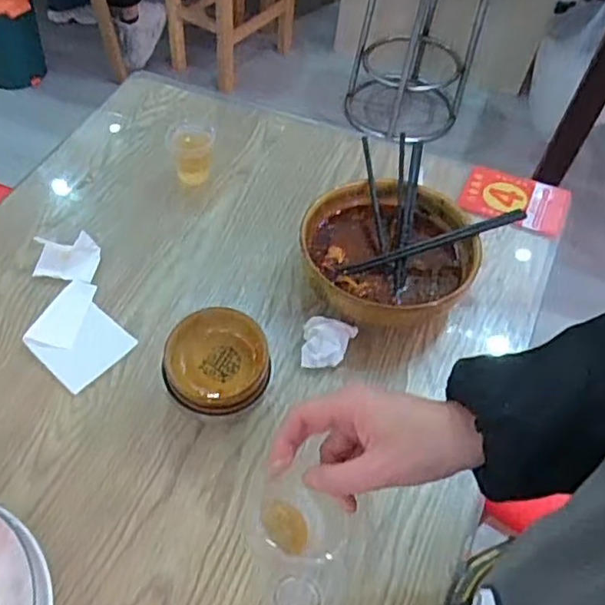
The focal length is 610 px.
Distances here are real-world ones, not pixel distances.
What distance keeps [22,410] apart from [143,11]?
180.9 cm

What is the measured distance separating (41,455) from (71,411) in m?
0.055

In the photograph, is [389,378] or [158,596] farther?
[389,378]

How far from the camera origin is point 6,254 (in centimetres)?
75.0

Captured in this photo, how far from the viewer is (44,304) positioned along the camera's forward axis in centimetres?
69.6

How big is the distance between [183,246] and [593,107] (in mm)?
1378

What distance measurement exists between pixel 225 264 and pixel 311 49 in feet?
5.804

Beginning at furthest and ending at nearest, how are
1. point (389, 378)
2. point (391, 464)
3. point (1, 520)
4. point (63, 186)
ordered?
point (63, 186), point (389, 378), point (1, 520), point (391, 464)

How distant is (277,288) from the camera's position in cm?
75.9

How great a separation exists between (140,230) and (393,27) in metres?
1.865

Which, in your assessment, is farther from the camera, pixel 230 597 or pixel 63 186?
pixel 63 186

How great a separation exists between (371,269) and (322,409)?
0.349m

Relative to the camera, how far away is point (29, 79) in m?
2.102

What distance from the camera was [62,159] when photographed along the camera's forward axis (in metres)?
0.855

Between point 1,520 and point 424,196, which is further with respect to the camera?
point 424,196

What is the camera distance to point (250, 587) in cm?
53.5

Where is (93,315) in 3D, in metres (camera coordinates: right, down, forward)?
(-0.253, 0.016, 0.699)

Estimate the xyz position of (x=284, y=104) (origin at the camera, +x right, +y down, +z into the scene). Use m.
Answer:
(-0.086, -0.770, 2.388)

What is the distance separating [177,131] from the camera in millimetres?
813

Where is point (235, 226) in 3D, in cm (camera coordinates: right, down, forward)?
(-9.7, -10.3, 82.9)

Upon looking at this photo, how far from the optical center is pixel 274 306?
0.745 m

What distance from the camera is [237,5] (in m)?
2.183

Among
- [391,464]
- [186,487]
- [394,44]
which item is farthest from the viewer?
[394,44]
